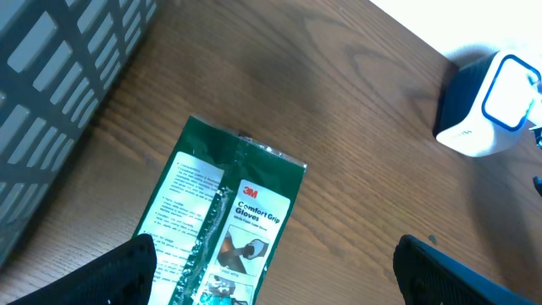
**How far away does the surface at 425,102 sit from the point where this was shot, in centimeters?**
About 40.5 centimeters.

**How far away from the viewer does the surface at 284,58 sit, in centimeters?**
About 33.8 centimeters.

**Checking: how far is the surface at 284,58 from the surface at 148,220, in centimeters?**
About 23.6 centimeters.

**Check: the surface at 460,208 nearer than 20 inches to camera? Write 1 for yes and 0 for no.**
1

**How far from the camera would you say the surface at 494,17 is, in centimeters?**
About 35.7 centimeters.

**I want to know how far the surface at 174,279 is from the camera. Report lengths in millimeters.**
About 245 millimeters.

